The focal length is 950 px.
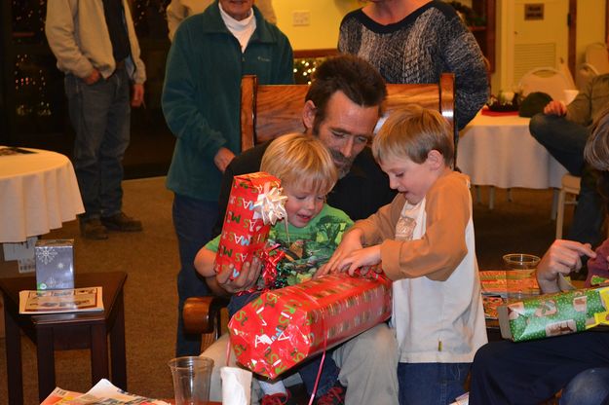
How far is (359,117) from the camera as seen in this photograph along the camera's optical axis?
8.69ft

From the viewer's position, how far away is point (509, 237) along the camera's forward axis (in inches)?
239

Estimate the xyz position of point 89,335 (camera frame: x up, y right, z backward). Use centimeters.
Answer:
(-39, -63, -278)

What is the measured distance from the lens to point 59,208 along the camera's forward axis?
4348 millimetres

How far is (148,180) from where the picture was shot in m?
8.14

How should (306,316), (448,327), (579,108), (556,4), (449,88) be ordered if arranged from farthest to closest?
(556,4), (579,108), (449,88), (448,327), (306,316)

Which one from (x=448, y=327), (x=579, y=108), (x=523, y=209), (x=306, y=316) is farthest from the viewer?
(x=523, y=209)

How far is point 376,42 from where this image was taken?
132 inches

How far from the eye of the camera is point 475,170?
5504 millimetres

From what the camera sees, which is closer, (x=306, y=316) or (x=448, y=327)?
(x=306, y=316)

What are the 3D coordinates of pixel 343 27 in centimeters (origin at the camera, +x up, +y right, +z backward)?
(65, 14, -352)

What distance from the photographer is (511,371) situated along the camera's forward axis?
238 centimetres

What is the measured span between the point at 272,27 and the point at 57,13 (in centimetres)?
256

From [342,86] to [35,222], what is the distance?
2.07 meters

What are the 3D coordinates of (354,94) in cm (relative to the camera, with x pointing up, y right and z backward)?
(30, 14, -265)

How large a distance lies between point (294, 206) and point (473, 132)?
3.13 metres

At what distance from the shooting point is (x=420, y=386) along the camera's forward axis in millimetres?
2441

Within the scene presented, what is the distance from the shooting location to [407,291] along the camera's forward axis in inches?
96.5

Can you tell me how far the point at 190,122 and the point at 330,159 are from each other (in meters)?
1.02

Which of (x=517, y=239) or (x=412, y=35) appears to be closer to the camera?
(x=412, y=35)

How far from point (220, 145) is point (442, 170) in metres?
1.16

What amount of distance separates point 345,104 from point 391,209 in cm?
32

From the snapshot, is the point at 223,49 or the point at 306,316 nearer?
the point at 306,316
